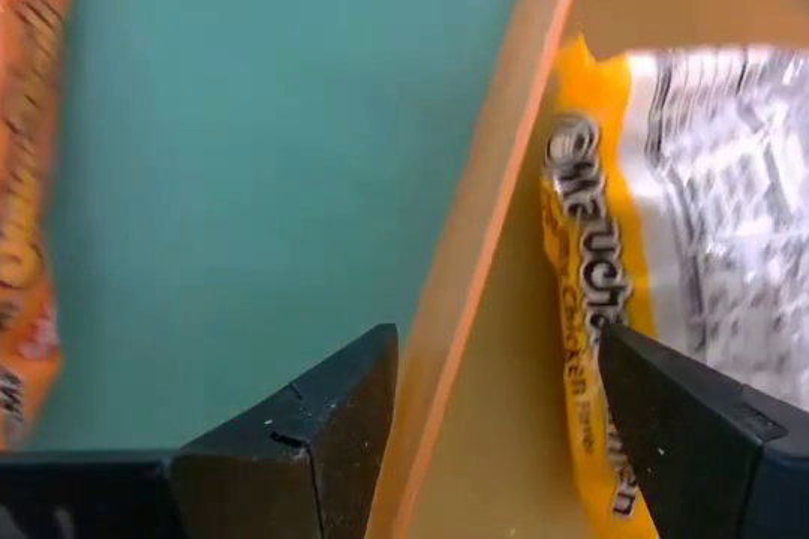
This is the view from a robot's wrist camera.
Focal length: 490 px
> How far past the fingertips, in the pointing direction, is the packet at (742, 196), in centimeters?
0.7cm
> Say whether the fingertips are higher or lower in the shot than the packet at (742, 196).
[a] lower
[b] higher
[a]
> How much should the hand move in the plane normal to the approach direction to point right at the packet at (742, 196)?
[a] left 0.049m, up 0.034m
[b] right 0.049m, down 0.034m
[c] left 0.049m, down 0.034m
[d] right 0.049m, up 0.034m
[d]
